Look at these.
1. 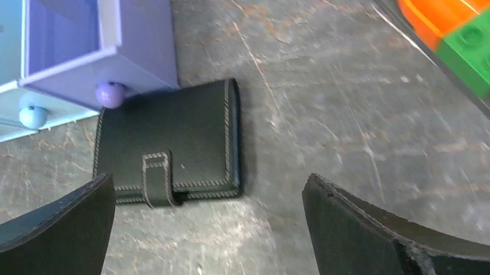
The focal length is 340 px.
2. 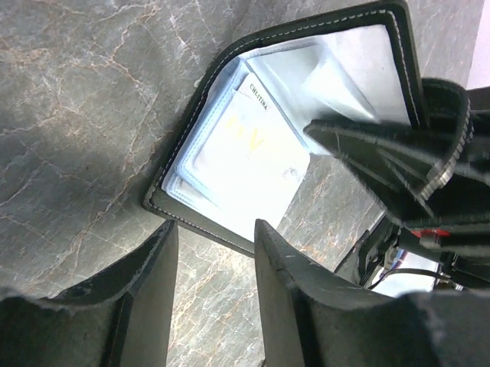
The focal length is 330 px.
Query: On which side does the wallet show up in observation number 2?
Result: Right.
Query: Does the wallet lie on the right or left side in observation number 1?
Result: Left.
